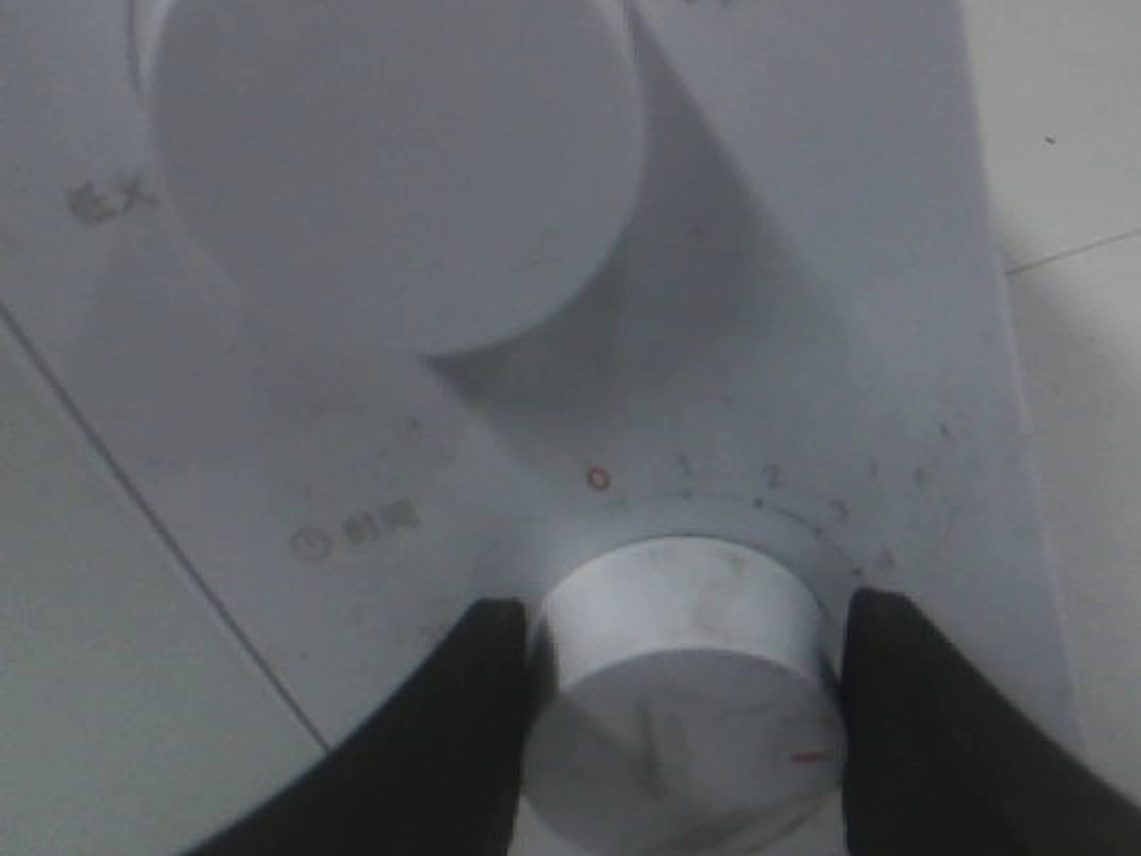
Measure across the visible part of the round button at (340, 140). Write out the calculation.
Physical size ≈ 3.6 cm
Opposite edges: (154, 140), (643, 140)
Size in pixels = 643 - 154 = 489 px
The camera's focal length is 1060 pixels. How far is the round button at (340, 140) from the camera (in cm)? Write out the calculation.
Distance from the camera = focal length × physical size / size in pixels = 1060 × 3.6 / 489 = 7.8 cm
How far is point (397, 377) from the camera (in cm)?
10.9
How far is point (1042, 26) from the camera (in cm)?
63.0
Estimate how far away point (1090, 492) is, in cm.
29.4
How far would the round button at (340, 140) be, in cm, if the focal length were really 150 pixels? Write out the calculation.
Distance from the camera = focal length × physical size / size in pixels = 150 × 3.6 / 489 = 1.1 cm
